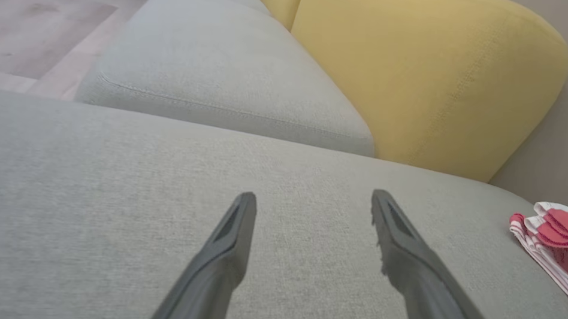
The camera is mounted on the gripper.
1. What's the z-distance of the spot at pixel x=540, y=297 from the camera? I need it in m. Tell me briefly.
I'd estimate 0.26m.
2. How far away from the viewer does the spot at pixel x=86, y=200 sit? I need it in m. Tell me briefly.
0.21m or so.
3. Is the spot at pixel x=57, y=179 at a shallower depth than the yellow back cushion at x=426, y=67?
Yes.
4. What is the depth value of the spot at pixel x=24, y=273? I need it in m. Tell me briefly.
That's 0.15m.
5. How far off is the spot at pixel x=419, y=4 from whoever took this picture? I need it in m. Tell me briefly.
I'd say 0.67m.
